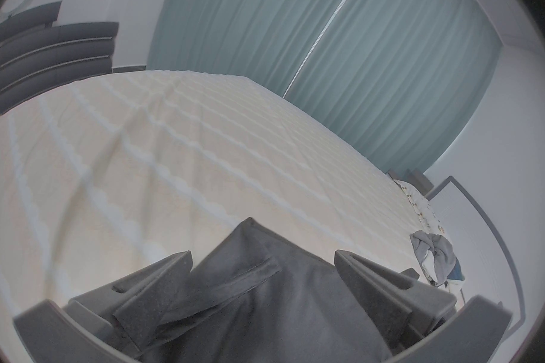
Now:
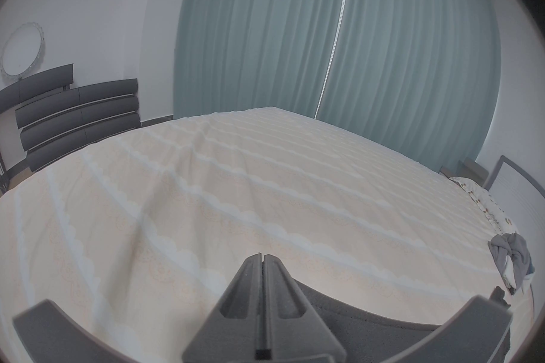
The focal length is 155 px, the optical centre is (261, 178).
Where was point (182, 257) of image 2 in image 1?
[145, 156]
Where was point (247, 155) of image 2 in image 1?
[205, 109]
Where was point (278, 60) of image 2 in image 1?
[263, 35]
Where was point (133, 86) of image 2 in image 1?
[113, 29]
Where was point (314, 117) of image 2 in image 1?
[283, 96]
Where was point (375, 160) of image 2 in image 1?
[319, 141]
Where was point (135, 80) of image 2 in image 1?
[116, 24]
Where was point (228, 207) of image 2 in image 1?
[181, 136]
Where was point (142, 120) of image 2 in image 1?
[113, 66]
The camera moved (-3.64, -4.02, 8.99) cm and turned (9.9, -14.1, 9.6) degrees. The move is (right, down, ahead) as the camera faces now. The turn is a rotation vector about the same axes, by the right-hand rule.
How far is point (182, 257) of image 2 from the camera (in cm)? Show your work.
Same point in image 1: (145, 156)
Lens distortion: too large to triangulate
Depth by eye ~ 11.2 cm
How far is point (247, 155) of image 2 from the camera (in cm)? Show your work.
Same point in image 1: (205, 109)
Lens distortion: small
With the camera's turn undone = (205, 109) rotated by (-9.9, 14.1, -9.6) degrees = (240, 148)
Shift in x = 240 - 247 = -7 px, too small to triangulate
Depth by eye ~ 29.0 cm
